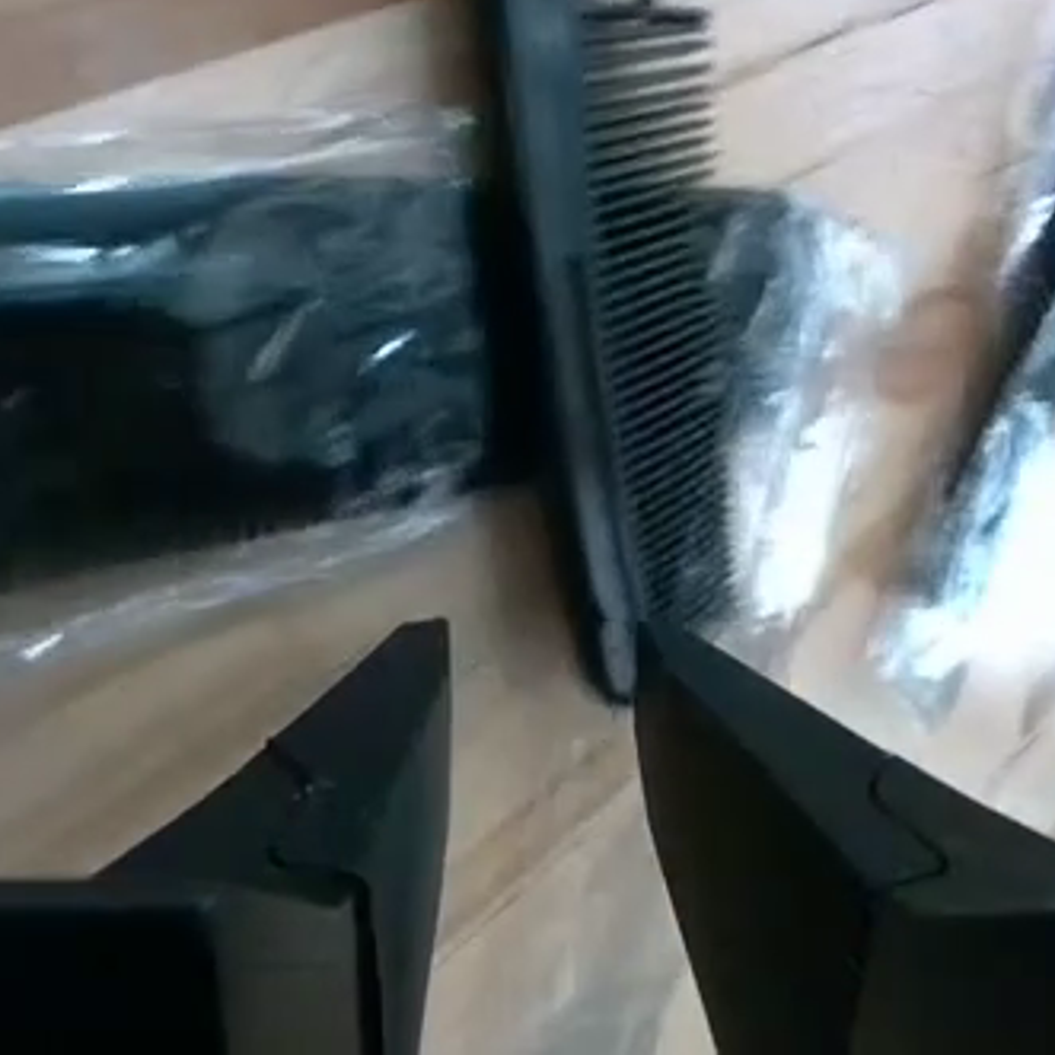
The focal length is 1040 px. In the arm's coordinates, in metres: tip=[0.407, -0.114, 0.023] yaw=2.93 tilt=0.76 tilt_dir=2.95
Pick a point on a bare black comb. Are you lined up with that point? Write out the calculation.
Bare black comb: at (610, 288)
Where the gripper would land, going straight down: (501, 653)
Error right in the image ~ 0.009 m
Error up in the image ~ 0.039 m
Image right, in the arm's axes = (cos(yaw), sin(yaw)) = (cos(2.93), sin(2.93)) = (-0.978, 0.210)
Image up, in the arm's axes = (-sin(yaw), cos(yaw)) = (-0.210, -0.978)
Move = error right * image right + error up * image up = 0.009 * (-0.978, 0.210) + 0.039 * (-0.210, -0.978) = (-0.017, -0.036) m
New position = tip + move = (0.407, -0.114) + (-0.017, -0.036) = (0.390, -0.150) m
Length of the move = sqrt((-0.017)**2 + (-0.036)**2) = 0.040 m
Lined up (within 0.02 m)? 0.040 >= 0.02, so no
